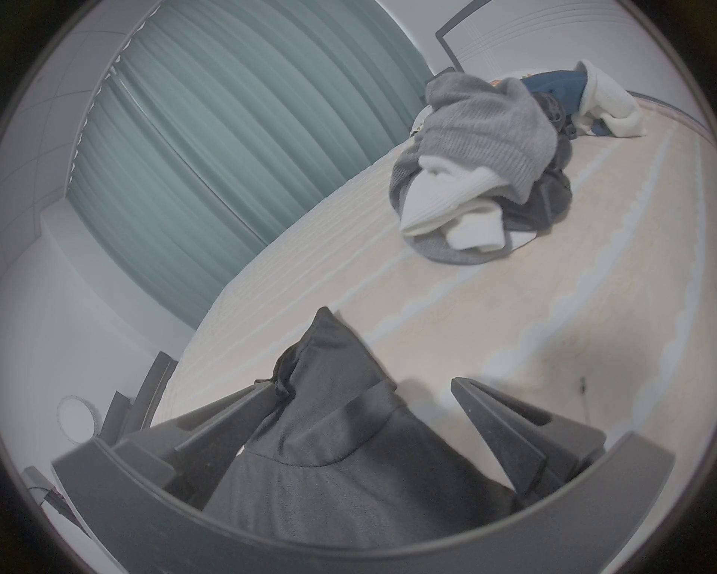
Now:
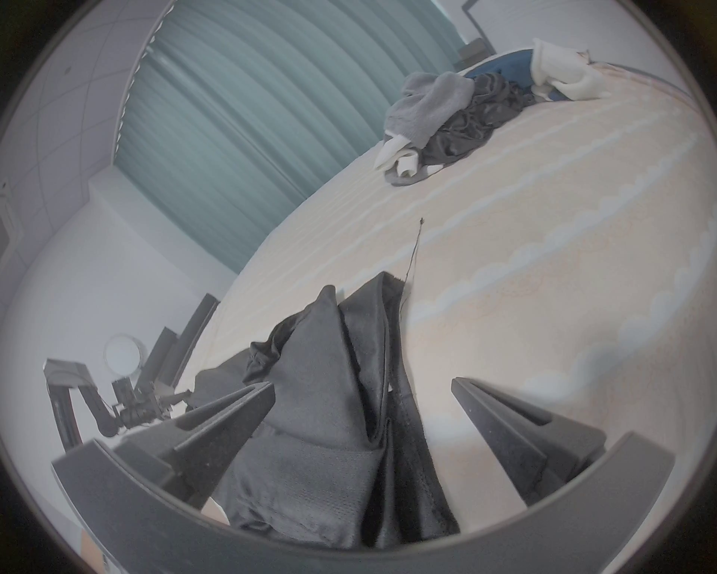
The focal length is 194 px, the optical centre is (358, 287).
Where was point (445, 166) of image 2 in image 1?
[538, 235]
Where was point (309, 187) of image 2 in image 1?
[269, 232]
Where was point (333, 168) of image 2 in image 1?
[295, 211]
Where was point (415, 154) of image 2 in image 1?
[496, 210]
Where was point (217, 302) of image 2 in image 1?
[174, 360]
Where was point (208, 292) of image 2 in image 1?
[162, 350]
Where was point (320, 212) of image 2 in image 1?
[286, 277]
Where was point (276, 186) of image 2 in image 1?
[233, 231]
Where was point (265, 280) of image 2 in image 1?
[216, 388]
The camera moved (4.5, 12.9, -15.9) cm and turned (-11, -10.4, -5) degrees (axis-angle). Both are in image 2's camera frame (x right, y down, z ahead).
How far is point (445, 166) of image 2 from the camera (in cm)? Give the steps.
In image 1: (538, 235)
Lens distortion: too large to triangulate
Depth by eye ≈ 24.5 cm
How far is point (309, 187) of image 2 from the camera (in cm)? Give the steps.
In image 1: (269, 232)
Lens distortion: too large to triangulate
Depth by eye ≈ 153.3 cm
